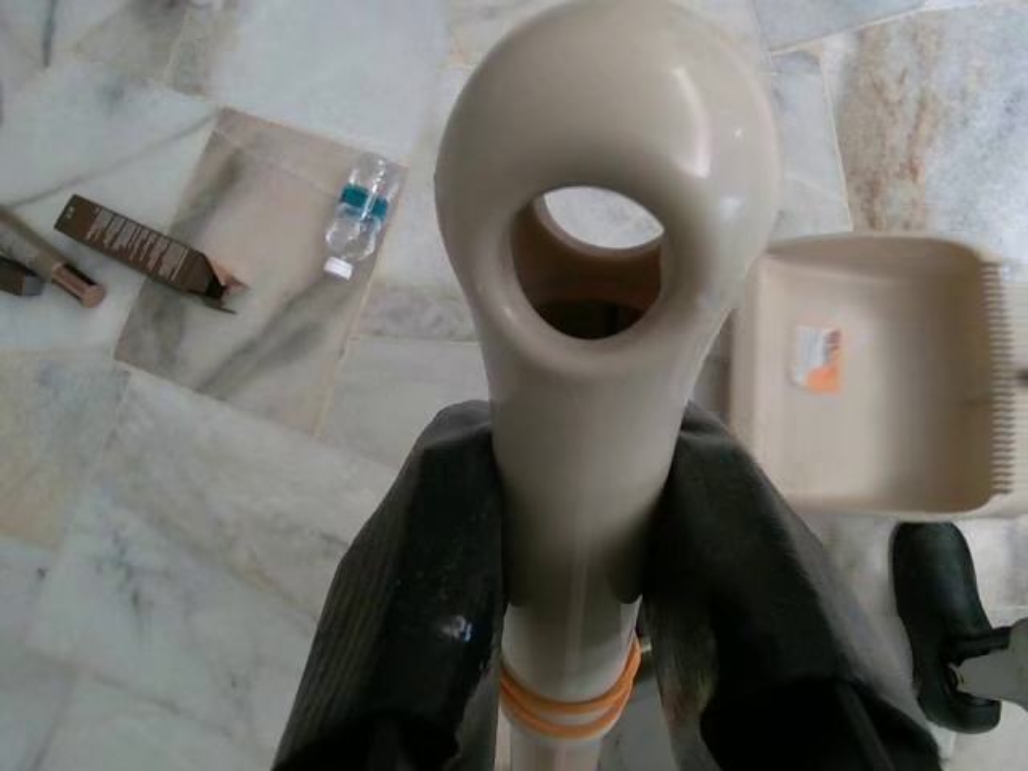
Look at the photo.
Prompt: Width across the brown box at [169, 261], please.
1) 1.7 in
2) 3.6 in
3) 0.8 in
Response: 1

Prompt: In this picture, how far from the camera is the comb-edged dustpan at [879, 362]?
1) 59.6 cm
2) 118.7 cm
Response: 1

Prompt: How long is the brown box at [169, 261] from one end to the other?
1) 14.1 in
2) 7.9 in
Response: 2

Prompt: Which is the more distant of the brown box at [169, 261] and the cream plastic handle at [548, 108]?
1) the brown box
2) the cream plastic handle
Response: 1

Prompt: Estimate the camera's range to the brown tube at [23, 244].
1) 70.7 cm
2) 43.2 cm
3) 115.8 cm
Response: 1

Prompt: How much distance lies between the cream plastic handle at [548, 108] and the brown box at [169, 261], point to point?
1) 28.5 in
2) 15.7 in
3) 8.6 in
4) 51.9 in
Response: 1

